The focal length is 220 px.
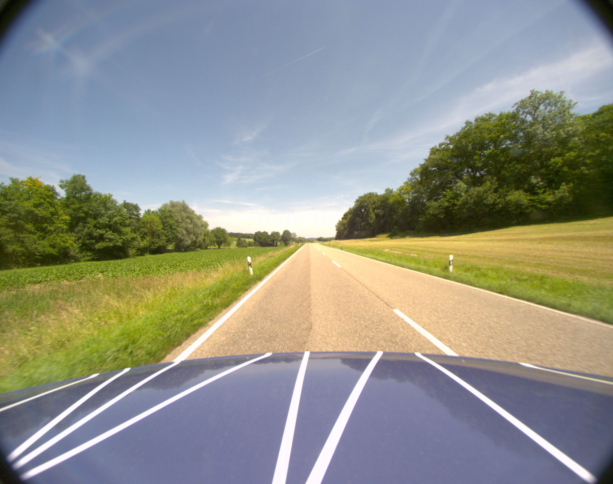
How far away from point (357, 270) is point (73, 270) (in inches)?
1344

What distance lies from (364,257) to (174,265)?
22378 mm

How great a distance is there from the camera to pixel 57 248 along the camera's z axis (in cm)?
3628

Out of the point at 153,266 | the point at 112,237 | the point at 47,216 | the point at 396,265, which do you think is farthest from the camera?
the point at 112,237

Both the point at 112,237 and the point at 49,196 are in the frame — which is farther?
the point at 112,237

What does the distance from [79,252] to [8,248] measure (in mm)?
15150

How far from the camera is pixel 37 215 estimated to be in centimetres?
3613

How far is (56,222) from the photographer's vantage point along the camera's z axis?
122 ft

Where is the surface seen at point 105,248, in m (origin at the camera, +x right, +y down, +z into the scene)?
(-46.98, 1.08, 50.07)

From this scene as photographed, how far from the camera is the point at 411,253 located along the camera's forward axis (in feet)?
62.3

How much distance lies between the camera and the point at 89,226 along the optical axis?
44410 millimetres

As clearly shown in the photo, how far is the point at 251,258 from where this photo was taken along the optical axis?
109ft

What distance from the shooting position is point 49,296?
30.9ft

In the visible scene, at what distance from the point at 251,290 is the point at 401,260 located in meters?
14.1

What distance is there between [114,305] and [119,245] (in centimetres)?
5865

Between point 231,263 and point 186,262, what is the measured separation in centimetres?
752

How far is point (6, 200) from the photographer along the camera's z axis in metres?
30.8

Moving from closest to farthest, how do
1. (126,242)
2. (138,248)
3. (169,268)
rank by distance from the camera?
(169,268), (126,242), (138,248)

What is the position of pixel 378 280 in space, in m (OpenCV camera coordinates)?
(2.99, 1.50, 9.08)

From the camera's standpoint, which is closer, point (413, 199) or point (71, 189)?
point (71, 189)

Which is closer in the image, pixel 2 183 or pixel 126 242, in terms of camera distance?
pixel 2 183

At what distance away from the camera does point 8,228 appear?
101 feet

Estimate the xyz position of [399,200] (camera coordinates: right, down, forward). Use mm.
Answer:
(31424, -15039, 73563)
